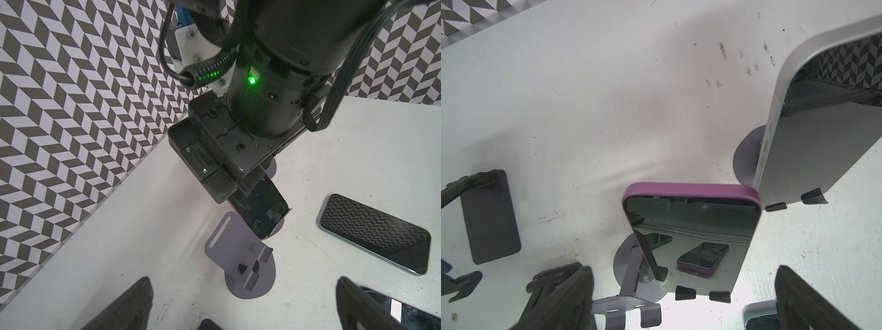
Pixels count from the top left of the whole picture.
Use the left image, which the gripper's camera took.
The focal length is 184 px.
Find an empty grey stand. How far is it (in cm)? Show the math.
Position in the image: (237, 257)
Edge pixels: (224, 274), (260, 239)
Size in the image = sqrt((260 - 224)**2 + (274 - 239)**2) = 50 px
Real size ~ 6.3 cm
Depth = focal length * real size / size in the image = 184 * 6.3 / 50 = 23.2 cm
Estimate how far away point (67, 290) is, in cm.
33.9
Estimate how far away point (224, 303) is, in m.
0.280
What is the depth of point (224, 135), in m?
0.134
